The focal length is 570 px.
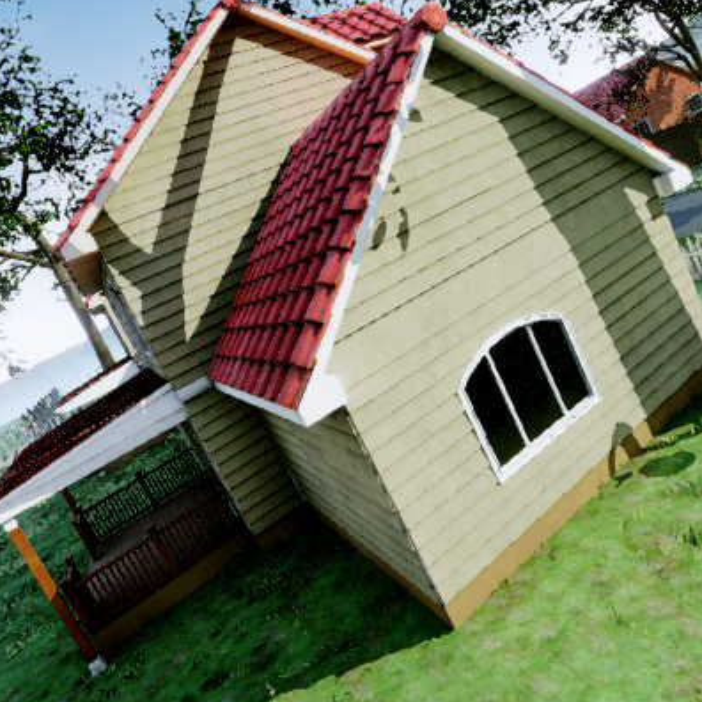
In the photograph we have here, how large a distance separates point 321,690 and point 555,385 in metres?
4.58

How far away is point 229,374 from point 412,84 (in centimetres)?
502

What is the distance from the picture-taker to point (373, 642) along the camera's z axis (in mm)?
7458

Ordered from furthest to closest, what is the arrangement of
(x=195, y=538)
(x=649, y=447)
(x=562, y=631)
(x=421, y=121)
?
(x=195, y=538) > (x=649, y=447) > (x=421, y=121) > (x=562, y=631)

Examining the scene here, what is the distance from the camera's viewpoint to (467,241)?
6.84m

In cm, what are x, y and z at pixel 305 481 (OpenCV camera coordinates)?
(-73, 221, 1050)

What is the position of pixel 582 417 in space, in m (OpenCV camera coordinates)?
(3.16, 0.88, 7.55)

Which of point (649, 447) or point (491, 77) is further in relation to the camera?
point (649, 447)

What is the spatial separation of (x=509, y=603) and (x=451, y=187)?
4.95 metres

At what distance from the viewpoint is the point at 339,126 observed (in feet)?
25.7

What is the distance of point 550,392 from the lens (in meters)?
7.40

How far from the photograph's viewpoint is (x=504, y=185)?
23.1ft

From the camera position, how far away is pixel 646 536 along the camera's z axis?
6522 mm

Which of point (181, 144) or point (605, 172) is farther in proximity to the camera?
point (181, 144)

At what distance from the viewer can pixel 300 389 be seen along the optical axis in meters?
5.82

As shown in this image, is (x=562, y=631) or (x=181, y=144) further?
(x=181, y=144)

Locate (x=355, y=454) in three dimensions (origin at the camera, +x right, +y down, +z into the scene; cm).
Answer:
(8, 115, 677)

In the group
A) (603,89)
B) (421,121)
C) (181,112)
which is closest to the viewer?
(421,121)

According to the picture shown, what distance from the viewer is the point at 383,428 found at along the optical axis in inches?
254

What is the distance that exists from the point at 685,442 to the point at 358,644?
16.6 ft

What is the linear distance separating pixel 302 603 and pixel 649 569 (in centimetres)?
506

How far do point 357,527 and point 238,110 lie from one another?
25.4ft

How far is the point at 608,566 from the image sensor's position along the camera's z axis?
643 centimetres
